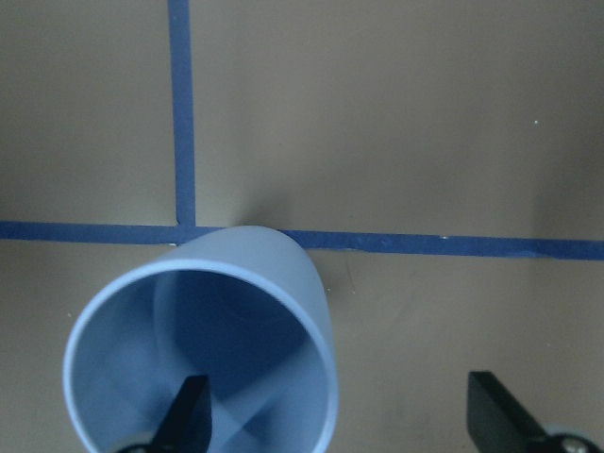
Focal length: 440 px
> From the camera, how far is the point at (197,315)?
It's about 20.5cm away.
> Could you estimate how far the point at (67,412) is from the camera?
About 24.4cm.
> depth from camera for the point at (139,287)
It's 15.0cm away.
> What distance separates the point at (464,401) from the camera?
Close to 22.6cm.
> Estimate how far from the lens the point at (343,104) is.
Somewhere near 20.3cm.
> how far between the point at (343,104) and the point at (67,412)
22.6cm or so.
